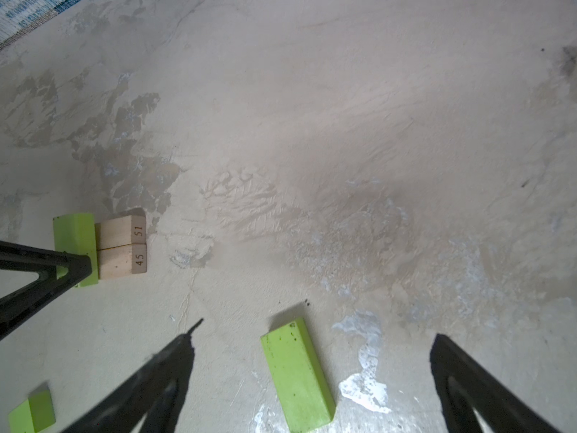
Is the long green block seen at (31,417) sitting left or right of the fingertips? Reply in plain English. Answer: From what I can see, left.
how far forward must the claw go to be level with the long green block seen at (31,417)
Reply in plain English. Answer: 5.9 cm.
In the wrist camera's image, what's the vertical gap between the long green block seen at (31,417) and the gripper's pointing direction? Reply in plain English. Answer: It's 16.3 cm down.
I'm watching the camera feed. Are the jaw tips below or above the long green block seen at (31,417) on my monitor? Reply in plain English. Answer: In the picture, the jaw tips are above the long green block seen at (31,417).
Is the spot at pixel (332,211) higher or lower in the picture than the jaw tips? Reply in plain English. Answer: The spot at pixel (332,211) is higher in the picture.
